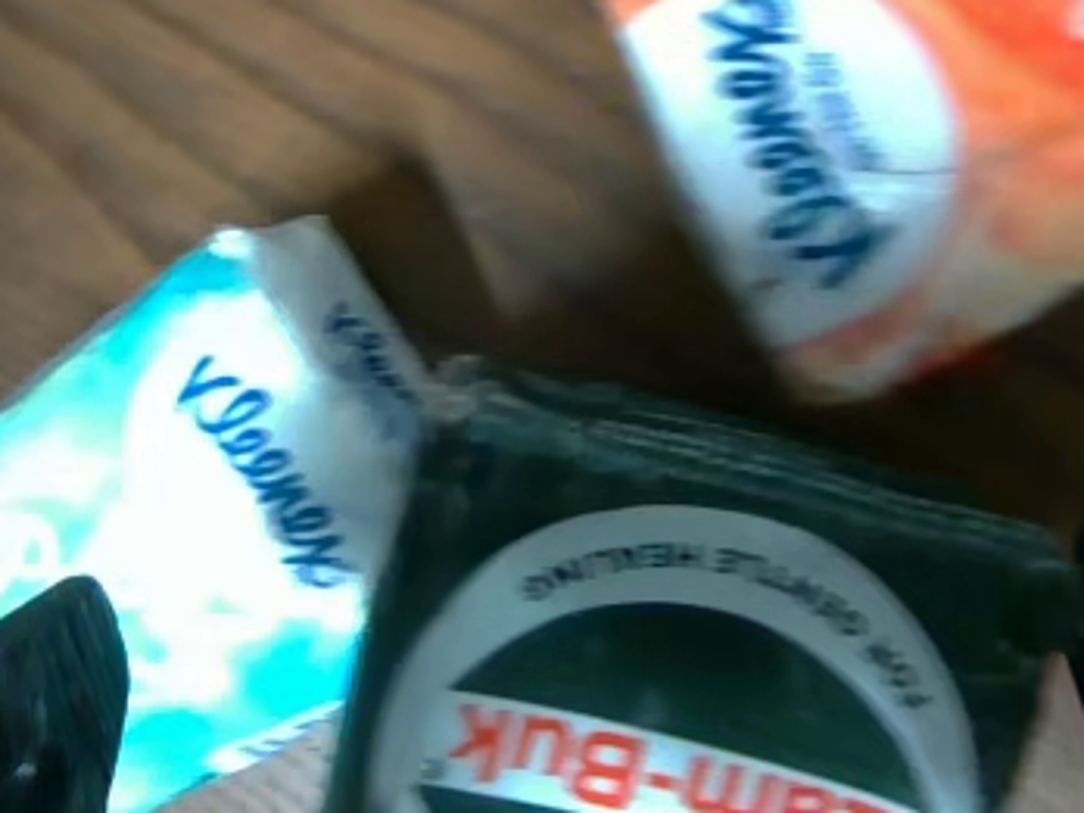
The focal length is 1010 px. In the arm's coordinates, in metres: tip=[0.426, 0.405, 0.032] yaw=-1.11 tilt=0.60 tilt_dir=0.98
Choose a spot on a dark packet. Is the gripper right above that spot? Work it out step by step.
Dark packet: pixel (711, 640)
Where the gripper would land: (558, 644)
Offset right in the picture ≈ 0.015 m
Offset up in the picture ≈ 0.004 m
Picture right, in the arm's axes = (cos(yaw), sin(yaw)) = (cos(-1.11), sin(-1.11)) = (0.445, -0.896)
Picture up, in the arm's axes = (-sin(yaw), cos(yaw)) = (0.896, 0.445)
Move = offset right × picture right + offset up × picture up = 0.015 × (0.445, -0.896) + 0.004 × (0.896, 0.445) = (0.010, -0.012) m
New position = tip + move = (0.426, 0.405) + (0.010, -0.012) = (0.436, 0.393) m
Distance to move = √(0.010² + (-0.012)²) = 0.016 m
Lined up (within 0.02 m)? 0.016 < 0.02, so yes
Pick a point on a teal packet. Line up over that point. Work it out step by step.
Teal packet: pixel (185, 468)
Where the gripper would land: (558, 644)
Offset right in the picture ≈ -0.046 m
Offset up in the picture ≈ 0.014 m
Picture right, in the arm's axes = (cos(yaw), sin(yaw)) = (cos(-1.11), sin(-1.11)) = (0.445, -0.896)
Picture up, in the arm's axes = (-sin(yaw), cos(yaw)) = (0.896, 0.445)
Move = offset right × picture right + offset up × picture up = -0.046 × (0.445, -0.896) + 0.014 × (0.896, 0.445) = (-0.008, 0.047) m
New position = tip + move = (0.426, 0.405) + (-0.008, 0.047) = (0.418, 0.452) m
Distance to move = √((-0.008)² + 0.047²) = 0.048 m
Already lined up (within 0.02 m)? 0.048 ≥ 0.02, so no
